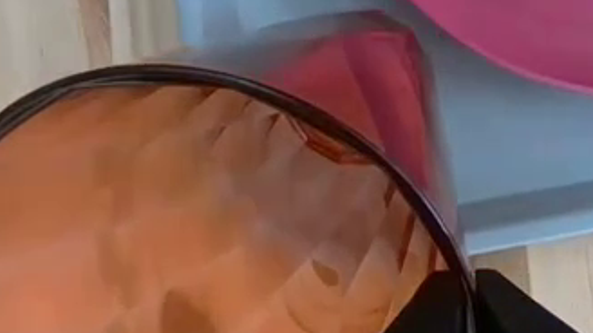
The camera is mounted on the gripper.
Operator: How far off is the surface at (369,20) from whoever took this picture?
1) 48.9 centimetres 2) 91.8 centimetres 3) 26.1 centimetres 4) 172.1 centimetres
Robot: 3
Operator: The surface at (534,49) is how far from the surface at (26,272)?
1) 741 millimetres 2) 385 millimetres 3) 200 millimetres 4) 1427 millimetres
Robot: 3
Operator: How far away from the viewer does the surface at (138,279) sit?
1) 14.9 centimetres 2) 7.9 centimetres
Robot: 1
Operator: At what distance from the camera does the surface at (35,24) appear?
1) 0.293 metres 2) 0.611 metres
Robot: 1
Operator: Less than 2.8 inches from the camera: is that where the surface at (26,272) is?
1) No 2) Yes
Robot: 1
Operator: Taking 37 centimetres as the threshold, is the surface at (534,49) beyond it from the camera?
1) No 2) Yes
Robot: 1
